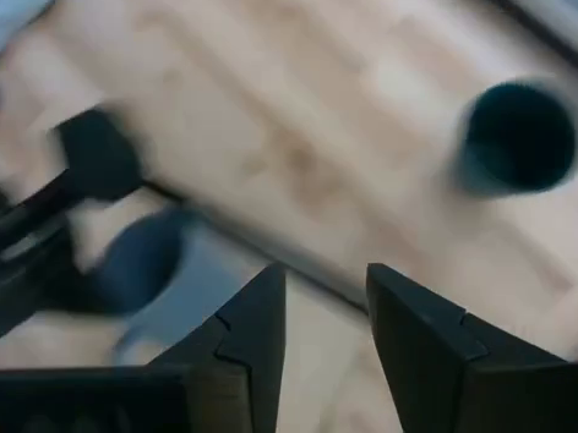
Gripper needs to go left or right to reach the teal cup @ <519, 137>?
Right.

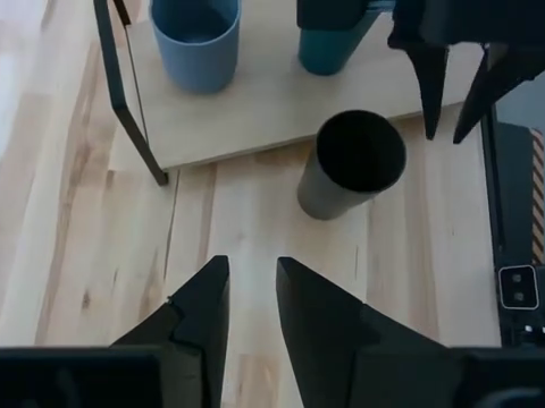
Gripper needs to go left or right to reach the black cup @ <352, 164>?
Right.

